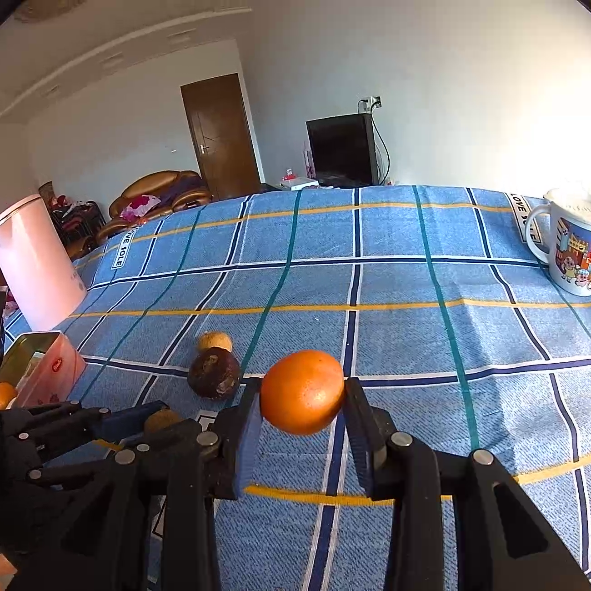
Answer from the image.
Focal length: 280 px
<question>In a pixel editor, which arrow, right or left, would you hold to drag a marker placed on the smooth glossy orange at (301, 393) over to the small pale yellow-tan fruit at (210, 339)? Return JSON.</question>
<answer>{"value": "left"}</answer>
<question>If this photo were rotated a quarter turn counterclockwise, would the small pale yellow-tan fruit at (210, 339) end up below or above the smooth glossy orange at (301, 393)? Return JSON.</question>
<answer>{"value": "below"}</answer>
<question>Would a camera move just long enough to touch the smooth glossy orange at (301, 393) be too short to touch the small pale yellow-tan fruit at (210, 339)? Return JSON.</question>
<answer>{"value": "yes"}</answer>
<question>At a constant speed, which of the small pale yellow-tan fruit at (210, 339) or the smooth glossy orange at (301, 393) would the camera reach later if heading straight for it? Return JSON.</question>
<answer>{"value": "the small pale yellow-tan fruit"}</answer>
